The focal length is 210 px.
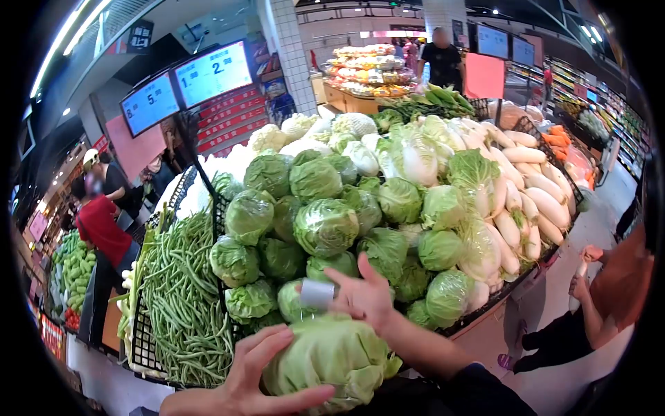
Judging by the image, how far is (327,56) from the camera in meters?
4.873

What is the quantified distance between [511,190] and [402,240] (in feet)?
1.595

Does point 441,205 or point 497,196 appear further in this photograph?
point 497,196

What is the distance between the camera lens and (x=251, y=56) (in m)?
2.441

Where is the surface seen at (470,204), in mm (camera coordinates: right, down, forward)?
(417, 9, 565)

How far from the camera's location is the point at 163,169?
173.0 centimetres

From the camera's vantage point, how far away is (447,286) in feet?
1.325

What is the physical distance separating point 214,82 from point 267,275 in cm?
55.5

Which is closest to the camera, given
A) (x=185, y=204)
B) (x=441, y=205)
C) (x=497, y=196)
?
(x=441, y=205)

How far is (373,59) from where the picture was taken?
242.6 centimetres

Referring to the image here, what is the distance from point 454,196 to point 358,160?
38.7 cm

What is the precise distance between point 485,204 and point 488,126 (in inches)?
23.02

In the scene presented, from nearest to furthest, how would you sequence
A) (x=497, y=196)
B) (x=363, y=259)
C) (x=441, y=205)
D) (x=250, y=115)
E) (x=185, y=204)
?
(x=363, y=259), (x=441, y=205), (x=497, y=196), (x=185, y=204), (x=250, y=115)

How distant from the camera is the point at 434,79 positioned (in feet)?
6.515

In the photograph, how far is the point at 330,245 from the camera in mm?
425

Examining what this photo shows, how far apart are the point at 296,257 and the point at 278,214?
0.387 ft

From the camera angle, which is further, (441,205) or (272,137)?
(272,137)

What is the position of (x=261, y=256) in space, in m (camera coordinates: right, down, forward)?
(-0.182, 0.135, 0.489)

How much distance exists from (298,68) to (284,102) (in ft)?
1.562

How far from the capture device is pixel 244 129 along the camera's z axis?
9.482 feet

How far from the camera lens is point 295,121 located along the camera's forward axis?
97.3cm

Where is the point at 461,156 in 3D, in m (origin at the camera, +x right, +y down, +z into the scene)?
(0.384, -0.135, 0.555)
